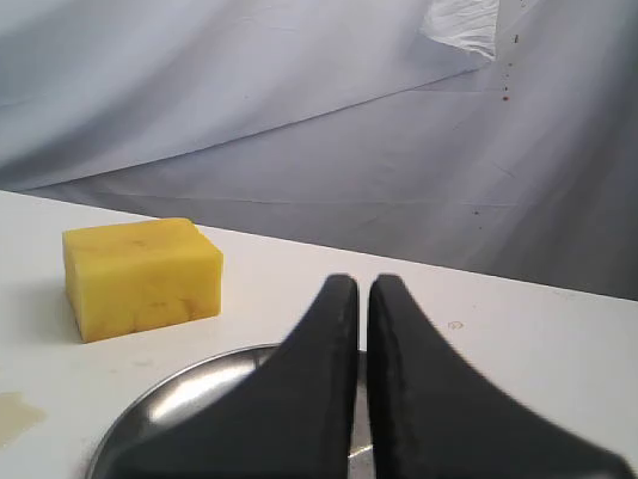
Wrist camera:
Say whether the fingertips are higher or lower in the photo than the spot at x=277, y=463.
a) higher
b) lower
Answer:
a
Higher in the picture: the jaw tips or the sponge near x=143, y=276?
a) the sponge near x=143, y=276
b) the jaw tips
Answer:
a
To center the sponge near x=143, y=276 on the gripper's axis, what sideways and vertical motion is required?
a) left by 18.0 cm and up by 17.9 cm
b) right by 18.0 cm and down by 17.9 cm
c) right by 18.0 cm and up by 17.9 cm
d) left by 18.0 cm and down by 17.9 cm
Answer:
d
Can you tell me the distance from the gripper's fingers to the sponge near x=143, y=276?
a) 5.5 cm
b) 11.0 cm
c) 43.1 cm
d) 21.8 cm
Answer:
c
